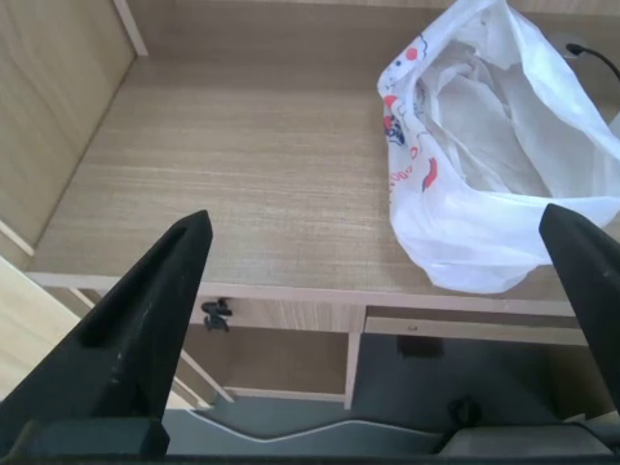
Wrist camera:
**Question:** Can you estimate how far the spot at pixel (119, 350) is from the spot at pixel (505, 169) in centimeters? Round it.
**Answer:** 44

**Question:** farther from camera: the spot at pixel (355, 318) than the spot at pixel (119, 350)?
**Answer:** yes

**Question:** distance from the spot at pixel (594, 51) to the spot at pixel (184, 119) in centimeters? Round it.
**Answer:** 55

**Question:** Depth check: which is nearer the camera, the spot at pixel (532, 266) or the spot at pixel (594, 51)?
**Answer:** spot at pixel (532, 266)

